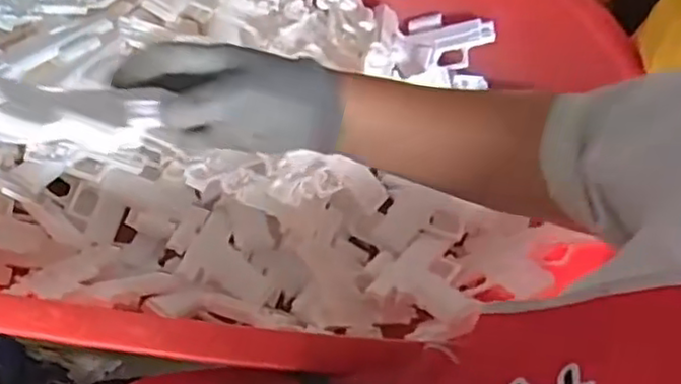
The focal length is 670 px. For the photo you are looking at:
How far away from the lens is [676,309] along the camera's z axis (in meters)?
0.293

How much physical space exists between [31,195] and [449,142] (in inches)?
18.38

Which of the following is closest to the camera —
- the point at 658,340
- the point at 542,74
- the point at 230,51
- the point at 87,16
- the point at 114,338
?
the point at 658,340

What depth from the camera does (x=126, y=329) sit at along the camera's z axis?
565 mm

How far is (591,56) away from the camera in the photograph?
0.908 metres

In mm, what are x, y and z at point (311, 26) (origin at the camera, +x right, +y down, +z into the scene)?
(-43, -215, 874)

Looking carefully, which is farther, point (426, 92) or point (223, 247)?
point (223, 247)

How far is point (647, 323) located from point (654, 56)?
0.580m

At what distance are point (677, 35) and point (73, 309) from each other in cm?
66.5

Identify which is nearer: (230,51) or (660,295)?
(660,295)

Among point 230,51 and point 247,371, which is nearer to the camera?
point 230,51

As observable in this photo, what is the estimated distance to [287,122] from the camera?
0.443 meters

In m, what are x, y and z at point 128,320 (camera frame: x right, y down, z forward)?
(-0.187, 0.113, 0.566)

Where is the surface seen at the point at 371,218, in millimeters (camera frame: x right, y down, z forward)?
(32, 32, 823)

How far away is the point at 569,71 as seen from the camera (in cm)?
92.3

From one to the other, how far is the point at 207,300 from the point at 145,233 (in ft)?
0.402

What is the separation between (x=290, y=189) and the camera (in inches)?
30.31

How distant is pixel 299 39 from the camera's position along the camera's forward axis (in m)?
0.829

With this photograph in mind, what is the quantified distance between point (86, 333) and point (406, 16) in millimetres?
627

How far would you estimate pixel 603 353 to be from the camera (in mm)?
306

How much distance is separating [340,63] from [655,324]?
61.7cm

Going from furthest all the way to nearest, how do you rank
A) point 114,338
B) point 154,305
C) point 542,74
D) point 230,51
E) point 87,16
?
point 542,74 → point 87,16 → point 154,305 → point 114,338 → point 230,51

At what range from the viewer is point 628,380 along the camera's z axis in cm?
28.4
